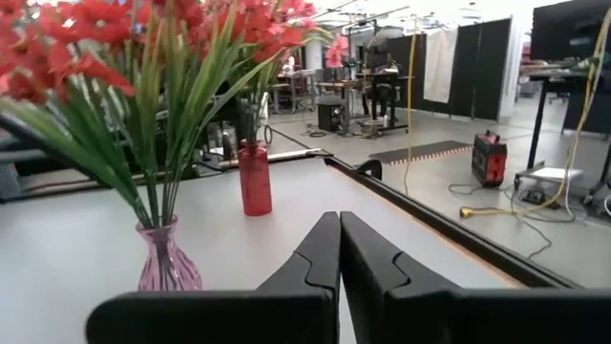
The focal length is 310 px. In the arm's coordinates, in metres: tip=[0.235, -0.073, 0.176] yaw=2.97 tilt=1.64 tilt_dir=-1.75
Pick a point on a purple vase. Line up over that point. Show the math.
Purple vase: at (170, 273)
Spot straight below the gripper: below the image
Offset right in the image ≈ -0.152 m
Offset up in the image ≈ 0.162 m
Image right, in the arm's axes = (cos(yaw), sin(yaw)) = (cos(2.97), sin(2.97)) = (-0.985, 0.171)
Image up, in the arm's axes = (-sin(yaw), cos(yaw)) = (-0.171, -0.985)
Move = offset right × image right + offset up × image up = -0.152 × (-0.985, 0.171) + 0.162 × (-0.171, -0.985) = (0.122, -0.186) m
Goal = tip + move = (0.235, -0.073) + (0.122, -0.186) = (0.357, -0.259) m
Length of the move = √(0.122² + (-0.186)²) = 0.222 m
Lined up before moving (within 0.02 m)? 0.222 ≥ 0.02, so no
